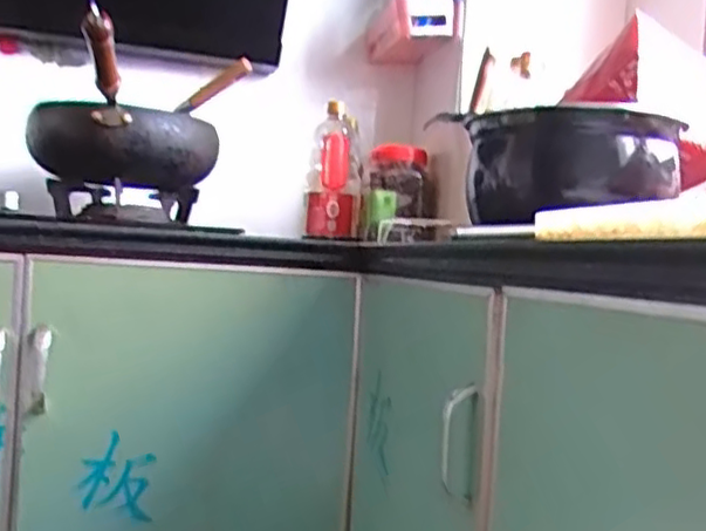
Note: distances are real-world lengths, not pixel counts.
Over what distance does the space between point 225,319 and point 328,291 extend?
0.144 metres

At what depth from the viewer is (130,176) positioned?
1235 millimetres

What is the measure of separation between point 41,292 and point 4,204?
0.142 m

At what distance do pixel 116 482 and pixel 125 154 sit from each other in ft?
1.632

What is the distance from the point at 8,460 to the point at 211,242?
364 millimetres

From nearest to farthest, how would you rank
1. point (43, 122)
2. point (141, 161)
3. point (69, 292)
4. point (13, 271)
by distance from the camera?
1. point (13, 271)
2. point (69, 292)
3. point (43, 122)
4. point (141, 161)

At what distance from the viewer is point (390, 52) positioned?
163.5 cm

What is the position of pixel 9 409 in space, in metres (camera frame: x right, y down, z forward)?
(-0.414, 0.174, 0.915)

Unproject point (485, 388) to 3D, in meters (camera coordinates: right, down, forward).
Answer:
(0.118, 0.110, 0.680)

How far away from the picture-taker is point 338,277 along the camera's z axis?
1.001 metres

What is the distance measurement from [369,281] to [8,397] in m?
0.464

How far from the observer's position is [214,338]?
1.033 metres

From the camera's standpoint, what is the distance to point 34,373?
0.912 meters

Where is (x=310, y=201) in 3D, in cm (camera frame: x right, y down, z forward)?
(-7.5, -11.5, 136.0)

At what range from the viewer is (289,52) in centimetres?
169.3

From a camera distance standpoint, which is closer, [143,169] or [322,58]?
[143,169]

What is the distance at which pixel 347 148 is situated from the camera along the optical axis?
136.0cm

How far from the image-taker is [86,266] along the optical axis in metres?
0.947

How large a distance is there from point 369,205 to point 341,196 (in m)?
0.051

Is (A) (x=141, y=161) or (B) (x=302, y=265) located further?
(A) (x=141, y=161)

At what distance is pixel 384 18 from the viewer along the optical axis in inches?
61.60

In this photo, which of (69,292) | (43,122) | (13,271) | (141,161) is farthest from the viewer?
(141,161)

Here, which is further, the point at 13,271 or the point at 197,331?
the point at 197,331
